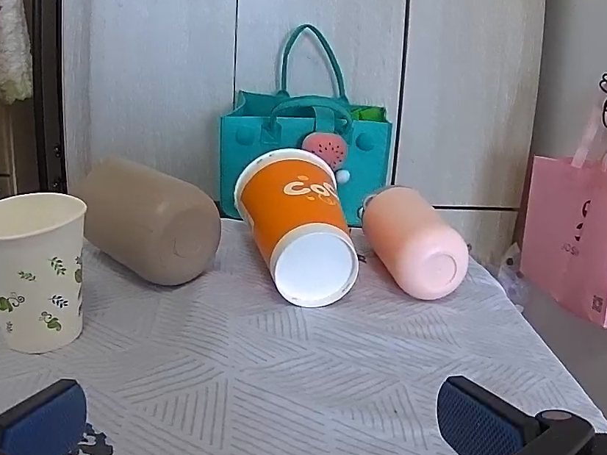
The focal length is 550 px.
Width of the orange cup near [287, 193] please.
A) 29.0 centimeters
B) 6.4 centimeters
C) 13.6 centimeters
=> B)
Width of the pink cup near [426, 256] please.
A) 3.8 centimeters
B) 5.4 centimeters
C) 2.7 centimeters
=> B)
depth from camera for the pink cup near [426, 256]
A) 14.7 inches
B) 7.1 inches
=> A)
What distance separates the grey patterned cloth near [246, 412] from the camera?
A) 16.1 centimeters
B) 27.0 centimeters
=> B)
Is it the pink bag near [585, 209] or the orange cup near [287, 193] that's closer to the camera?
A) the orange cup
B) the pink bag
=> A)
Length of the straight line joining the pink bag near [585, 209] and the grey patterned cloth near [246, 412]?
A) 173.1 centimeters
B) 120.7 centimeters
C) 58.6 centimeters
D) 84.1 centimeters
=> D)
